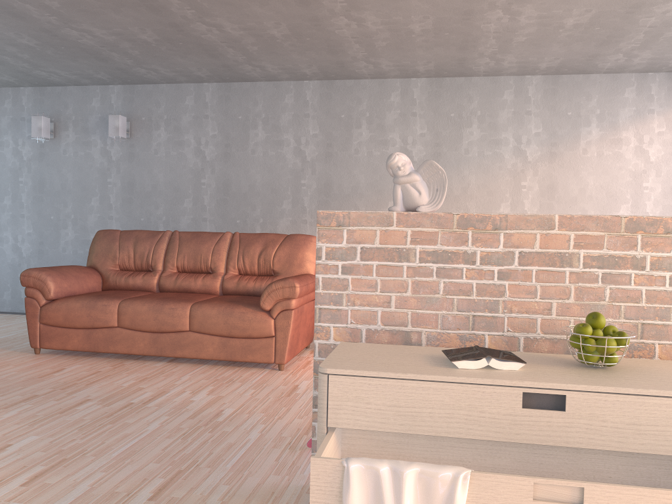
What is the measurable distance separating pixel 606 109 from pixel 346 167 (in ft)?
7.96

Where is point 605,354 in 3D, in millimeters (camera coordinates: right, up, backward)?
(740, -282, -1599)

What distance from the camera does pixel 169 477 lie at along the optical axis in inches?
90.4

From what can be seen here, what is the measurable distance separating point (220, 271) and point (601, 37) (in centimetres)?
345

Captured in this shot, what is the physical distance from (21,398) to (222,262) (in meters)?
1.91

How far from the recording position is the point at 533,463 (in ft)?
5.33

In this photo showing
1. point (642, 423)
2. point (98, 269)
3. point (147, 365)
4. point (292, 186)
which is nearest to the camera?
point (642, 423)

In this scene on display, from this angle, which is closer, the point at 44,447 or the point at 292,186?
the point at 44,447

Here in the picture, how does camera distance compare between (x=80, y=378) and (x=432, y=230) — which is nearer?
(x=432, y=230)

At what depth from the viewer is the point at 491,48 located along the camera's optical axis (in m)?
4.63

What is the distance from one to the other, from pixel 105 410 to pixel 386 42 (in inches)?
130

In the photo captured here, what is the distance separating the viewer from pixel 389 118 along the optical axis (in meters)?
5.61

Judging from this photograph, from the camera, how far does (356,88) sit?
18.6 ft

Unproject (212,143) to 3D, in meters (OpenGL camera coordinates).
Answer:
(-1.26, 1.11, -5.94)

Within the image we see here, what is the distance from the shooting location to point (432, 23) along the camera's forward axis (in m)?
4.12

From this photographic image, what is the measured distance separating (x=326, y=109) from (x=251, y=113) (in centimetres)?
77

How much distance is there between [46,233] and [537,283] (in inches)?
228

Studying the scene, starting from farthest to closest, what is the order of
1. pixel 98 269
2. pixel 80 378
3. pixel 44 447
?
pixel 98 269 → pixel 80 378 → pixel 44 447

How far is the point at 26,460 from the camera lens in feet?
7.97

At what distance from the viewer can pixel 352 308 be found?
2.02m

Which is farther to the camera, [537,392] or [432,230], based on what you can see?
[432,230]

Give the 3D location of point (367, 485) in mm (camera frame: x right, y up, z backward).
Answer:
(73, -538, -1342)

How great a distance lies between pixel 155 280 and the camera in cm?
486
